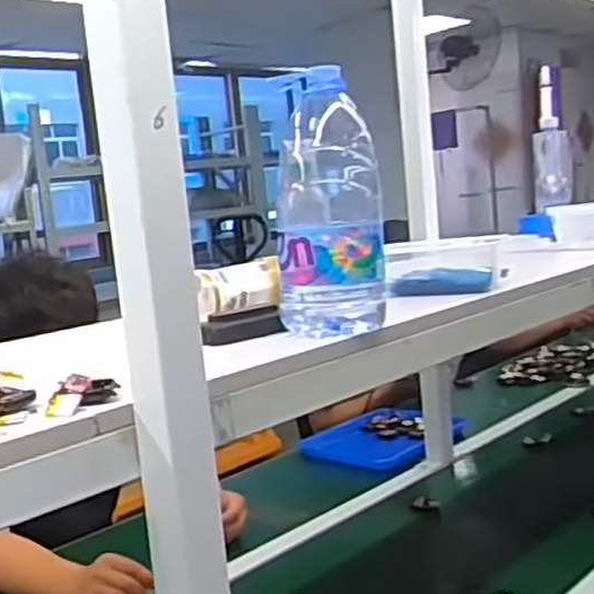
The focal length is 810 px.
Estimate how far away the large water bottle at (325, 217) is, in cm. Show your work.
Edge pixels: (327, 67), (334, 337)
Physical span ≈ 26.0 cm
Span in pixels = √((334 - 327)² + (337 - 67)²) = 270 px
Distance = focal length × physical span / span in pixels = 810 × 26.0 / 270 = 78.0 cm
